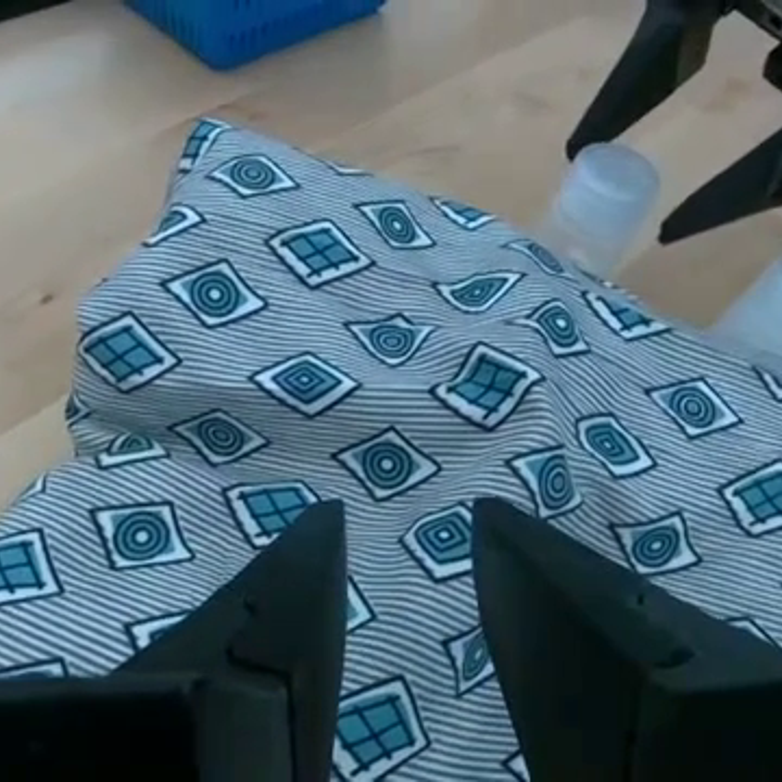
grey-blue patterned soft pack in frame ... Yep
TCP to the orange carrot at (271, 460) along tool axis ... Not in this picture
